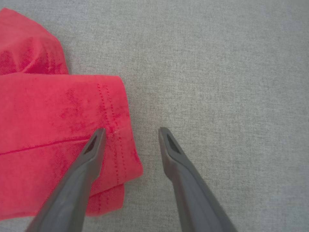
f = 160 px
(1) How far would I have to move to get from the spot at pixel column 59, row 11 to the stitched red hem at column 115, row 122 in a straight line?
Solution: 0.128 metres
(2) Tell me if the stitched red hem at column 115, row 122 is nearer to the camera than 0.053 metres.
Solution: No
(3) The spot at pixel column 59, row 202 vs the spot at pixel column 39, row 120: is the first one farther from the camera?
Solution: No
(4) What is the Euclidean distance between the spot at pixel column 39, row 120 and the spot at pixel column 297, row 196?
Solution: 0.204 metres
